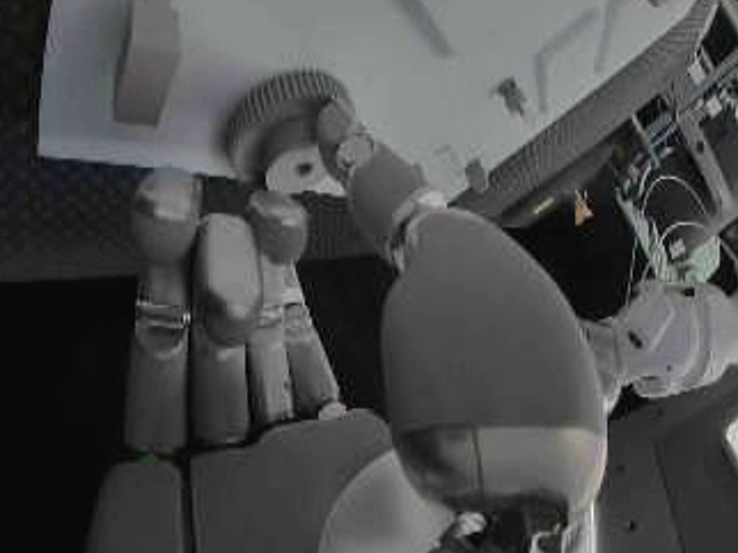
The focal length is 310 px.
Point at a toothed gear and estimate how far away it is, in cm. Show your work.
Pixel: (285, 99)
Edges: (230, 156), (328, 76)
Span in the image = √((328 - 230)² + (156 - 76)²) = 127 px
True span ≈ 4.9 cm
Distance = focal length · true span / span in the image = 310 · 4.9 / 127 = 12.0 cm
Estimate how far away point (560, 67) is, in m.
0.184
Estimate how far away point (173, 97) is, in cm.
10.1
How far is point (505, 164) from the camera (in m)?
0.373
